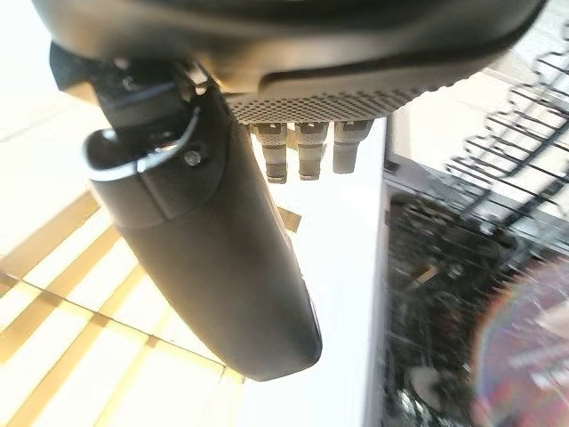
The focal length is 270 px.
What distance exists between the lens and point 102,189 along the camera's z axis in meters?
0.053

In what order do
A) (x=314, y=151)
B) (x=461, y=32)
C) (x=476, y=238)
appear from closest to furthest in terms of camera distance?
(x=461, y=32) < (x=314, y=151) < (x=476, y=238)

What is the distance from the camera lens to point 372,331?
0.246 metres

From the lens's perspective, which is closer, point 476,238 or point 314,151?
point 314,151

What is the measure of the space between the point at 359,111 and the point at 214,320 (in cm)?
6.9

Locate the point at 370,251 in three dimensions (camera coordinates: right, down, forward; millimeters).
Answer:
(105, 36, 325)

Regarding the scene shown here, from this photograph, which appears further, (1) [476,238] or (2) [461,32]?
(1) [476,238]

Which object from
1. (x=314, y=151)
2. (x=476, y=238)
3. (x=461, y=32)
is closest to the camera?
(x=461, y=32)

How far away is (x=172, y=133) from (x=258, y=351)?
0.060 meters

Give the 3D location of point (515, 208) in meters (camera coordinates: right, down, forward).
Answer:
(0.383, -0.022, 0.446)

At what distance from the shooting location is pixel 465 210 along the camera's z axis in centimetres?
45.9

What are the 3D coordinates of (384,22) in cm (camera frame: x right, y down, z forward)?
(1.7, -3.3, 4.4)

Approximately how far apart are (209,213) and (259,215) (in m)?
0.013

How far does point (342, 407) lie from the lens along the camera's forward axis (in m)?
0.201

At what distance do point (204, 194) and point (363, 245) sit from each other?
0.307 meters

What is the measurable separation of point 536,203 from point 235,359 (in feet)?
1.837

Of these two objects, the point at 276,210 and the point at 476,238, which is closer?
the point at 276,210

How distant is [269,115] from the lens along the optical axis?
82 mm

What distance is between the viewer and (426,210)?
0.476m

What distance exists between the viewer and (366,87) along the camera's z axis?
0.203 ft

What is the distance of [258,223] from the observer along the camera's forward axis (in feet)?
0.214

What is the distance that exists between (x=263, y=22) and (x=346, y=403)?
0.776 ft

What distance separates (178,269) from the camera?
0.201ft
